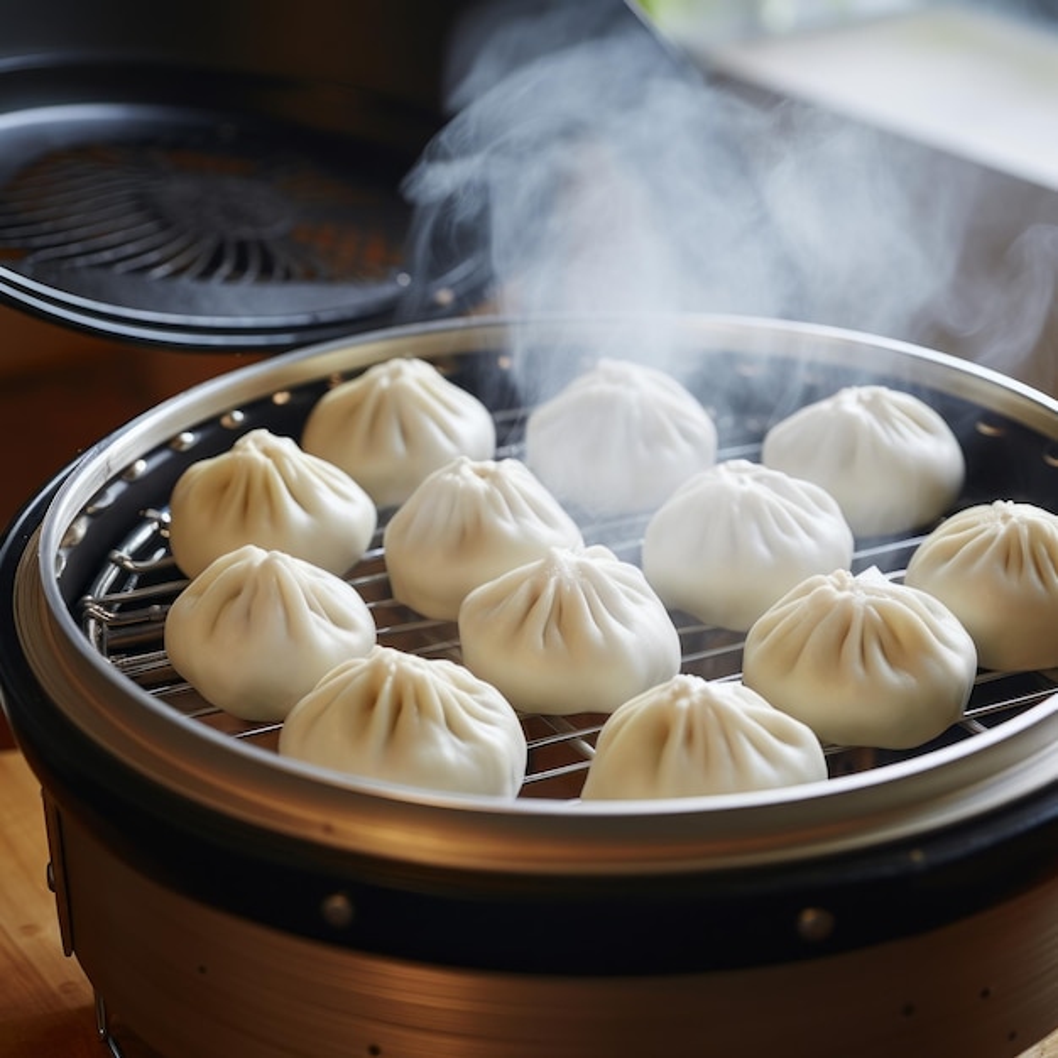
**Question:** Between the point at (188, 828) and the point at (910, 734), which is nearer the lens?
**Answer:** The point at (188, 828).

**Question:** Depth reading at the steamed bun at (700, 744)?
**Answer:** 624 mm.

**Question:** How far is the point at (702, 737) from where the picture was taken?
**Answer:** 625 mm.

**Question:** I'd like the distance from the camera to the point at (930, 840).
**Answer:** 562 mm.

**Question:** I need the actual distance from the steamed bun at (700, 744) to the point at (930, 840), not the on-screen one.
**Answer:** 81 mm.

